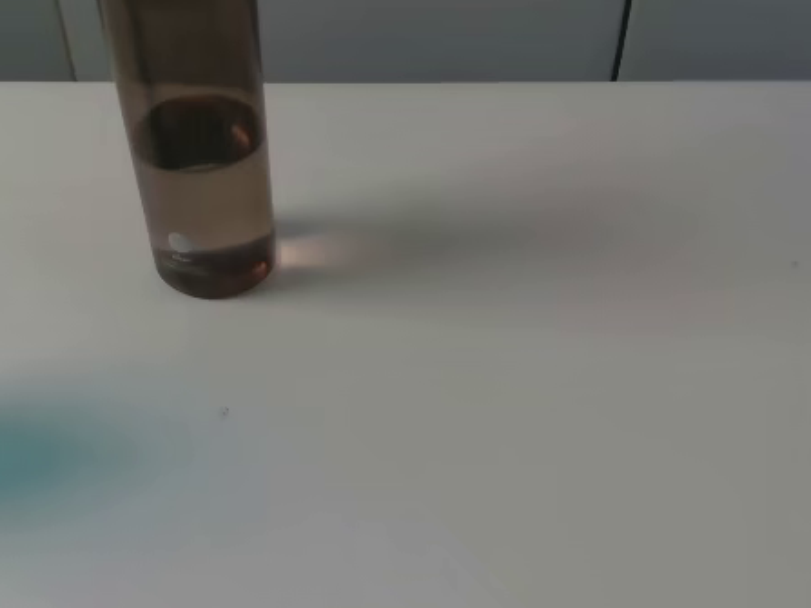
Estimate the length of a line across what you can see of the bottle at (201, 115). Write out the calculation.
Real span ≈ 6.1 cm
Edges: (126, 122), (263, 111)
Span in the image = √((263 - 126)² + (122 - 111)²) = 137 px
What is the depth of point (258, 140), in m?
0.51
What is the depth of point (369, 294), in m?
0.55
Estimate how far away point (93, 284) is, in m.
0.56
